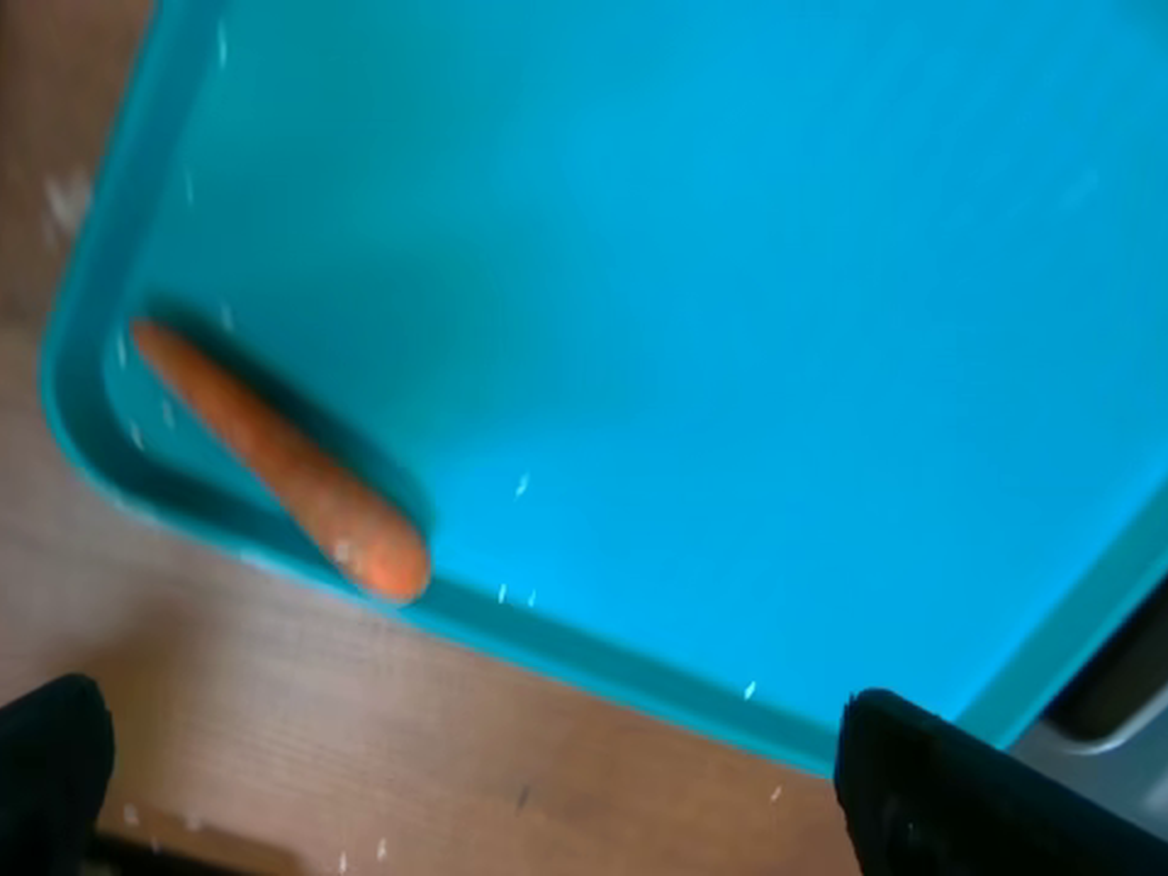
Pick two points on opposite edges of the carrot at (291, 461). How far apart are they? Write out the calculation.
True span ~ 12.4 cm
Edges: (151, 321), (421, 592)
Span in pixels = sqrt((421 - 151)**2 + (592 - 321)**2) = 383 px
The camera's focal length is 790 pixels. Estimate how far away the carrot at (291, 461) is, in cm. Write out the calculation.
Distance = focal length * true span / span in pixels = 790 * 12.4 / 383 = 25.6 cm
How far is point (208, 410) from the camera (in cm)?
25.0
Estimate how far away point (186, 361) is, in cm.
24.8
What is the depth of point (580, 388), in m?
0.275
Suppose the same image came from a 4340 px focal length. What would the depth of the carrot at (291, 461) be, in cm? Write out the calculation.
Distance = focal length * true span / span in pixels = 4340 * 12.4 / 383 = 140.5 cm
